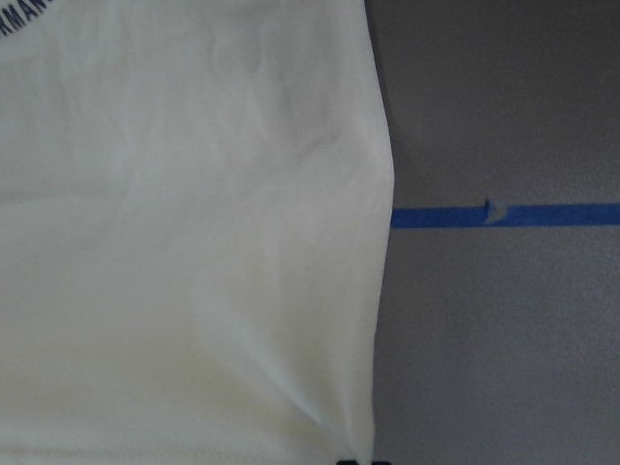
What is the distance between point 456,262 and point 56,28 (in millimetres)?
213

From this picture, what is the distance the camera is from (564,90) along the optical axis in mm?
187

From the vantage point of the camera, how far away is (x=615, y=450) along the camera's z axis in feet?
0.866

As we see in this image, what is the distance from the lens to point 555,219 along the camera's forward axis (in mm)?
213

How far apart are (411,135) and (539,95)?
0.051 m

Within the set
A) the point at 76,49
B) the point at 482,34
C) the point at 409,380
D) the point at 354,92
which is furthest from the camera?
the point at 409,380

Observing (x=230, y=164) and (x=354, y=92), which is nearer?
(x=354, y=92)

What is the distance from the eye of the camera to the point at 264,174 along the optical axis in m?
0.237

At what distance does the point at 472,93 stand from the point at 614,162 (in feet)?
0.204

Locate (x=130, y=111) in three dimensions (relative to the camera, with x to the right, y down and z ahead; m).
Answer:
(-0.086, -0.058, 0.243)

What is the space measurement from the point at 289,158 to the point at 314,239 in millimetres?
39

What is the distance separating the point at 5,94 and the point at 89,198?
0.065 m

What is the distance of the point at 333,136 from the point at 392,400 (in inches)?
6.22

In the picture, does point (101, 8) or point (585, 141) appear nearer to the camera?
point (585, 141)

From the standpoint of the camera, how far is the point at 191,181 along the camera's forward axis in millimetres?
252

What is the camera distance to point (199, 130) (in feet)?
0.779

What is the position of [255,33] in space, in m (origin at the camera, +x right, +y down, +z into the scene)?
(-0.022, -0.082, 0.205)

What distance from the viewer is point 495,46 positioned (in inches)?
7.31

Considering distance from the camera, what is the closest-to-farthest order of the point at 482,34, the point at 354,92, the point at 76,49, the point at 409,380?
the point at 482,34
the point at 354,92
the point at 76,49
the point at 409,380

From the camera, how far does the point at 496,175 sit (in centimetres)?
21.1

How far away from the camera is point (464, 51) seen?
18.9 cm

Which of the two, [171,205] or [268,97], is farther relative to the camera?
[171,205]

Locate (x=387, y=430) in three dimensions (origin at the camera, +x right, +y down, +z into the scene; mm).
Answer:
(46, 117, 302)
